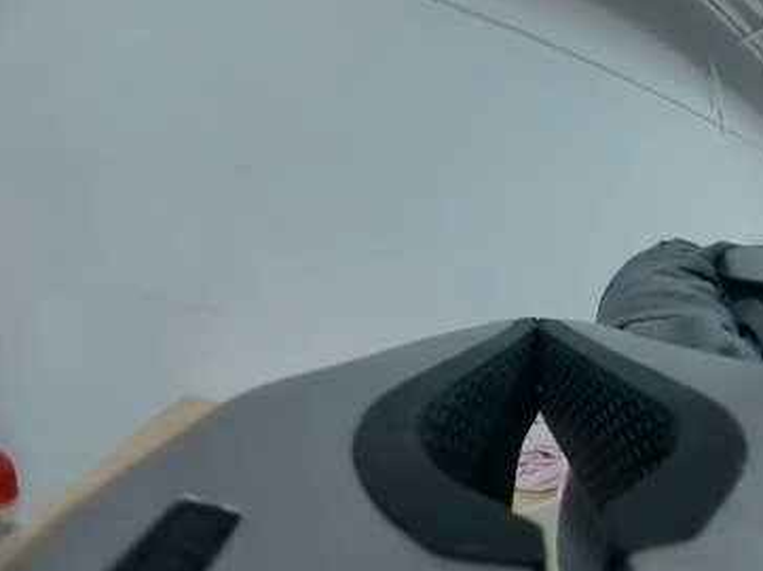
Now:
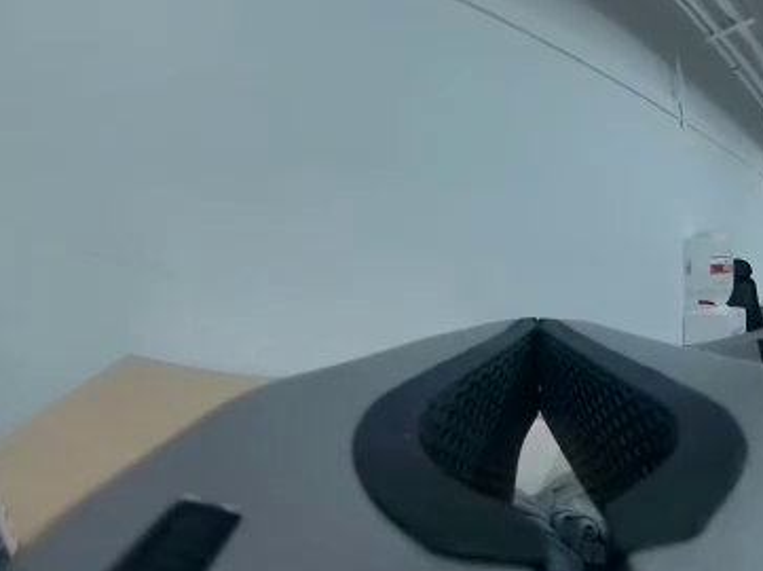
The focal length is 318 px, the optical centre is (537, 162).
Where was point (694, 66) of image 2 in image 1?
[728, 70]
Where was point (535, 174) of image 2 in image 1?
[584, 193]
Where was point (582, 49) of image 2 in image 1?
[619, 63]
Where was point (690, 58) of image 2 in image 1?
[723, 62]
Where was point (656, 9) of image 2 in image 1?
[685, 15]
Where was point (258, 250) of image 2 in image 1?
[313, 286]
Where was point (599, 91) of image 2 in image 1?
[639, 104]
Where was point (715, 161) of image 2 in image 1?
[758, 166]
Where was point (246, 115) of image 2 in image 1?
[294, 150]
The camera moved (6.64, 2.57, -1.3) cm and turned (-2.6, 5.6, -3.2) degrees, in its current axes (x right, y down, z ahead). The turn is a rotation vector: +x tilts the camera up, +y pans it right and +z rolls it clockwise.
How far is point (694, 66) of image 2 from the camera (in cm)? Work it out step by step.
In image 1: (728, 70)
Lens distortion: too large to triangulate
Depth by eye ≈ 278.3 cm
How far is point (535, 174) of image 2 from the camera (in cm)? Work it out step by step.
In image 1: (584, 193)
Lens distortion: small
Without the rotation = (584, 193) rotated by (2.6, -5.6, 3.2) degrees = (551, 180)
Shift in x = 551 - 535 = 16 px
Pixels from centre = 551 - 537 = 14 px
Depth = (focal length · move right - pixels from centre · move ahead) / shift = (318 · 6.64 - 14 · (-1.3)) / 16 = (2111.52 - (-18.2)) / 16 = 2129.72 / 16 = 133.1 cm
